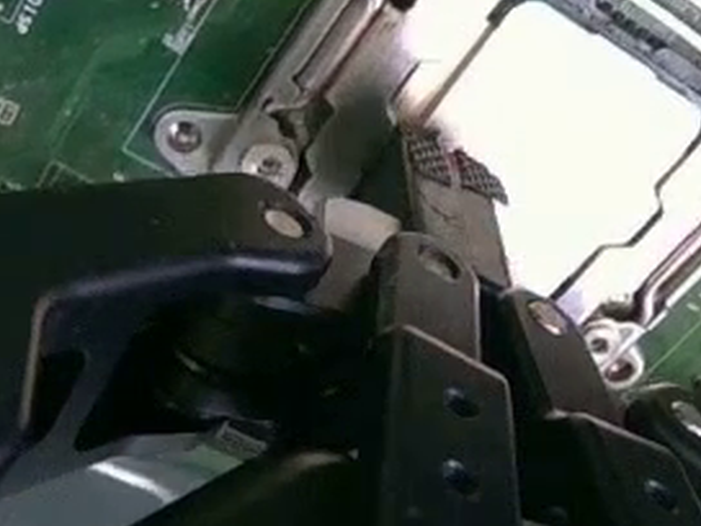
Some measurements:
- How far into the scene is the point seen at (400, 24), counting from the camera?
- 14.7 centimetres.
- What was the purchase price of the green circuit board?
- The photo cannot show that.
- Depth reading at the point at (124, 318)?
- 9.3 centimetres.
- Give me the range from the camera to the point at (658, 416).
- 11.6 centimetres.
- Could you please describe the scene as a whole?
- Black mechanical gripper parts occupy the lower portion of the view, with textured fingertips reaching toward a metal frame. The frame is fastened to a green circuit board and surrounds a very bright, overexposed area.
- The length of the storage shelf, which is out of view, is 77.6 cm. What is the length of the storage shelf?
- The storage shelf is 77.6 cm long.
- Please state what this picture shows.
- The picture shows a black robotic gripper positioned over a green circuit board with a metal frame around a brightly lit area.
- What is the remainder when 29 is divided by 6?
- The remainder is 5.
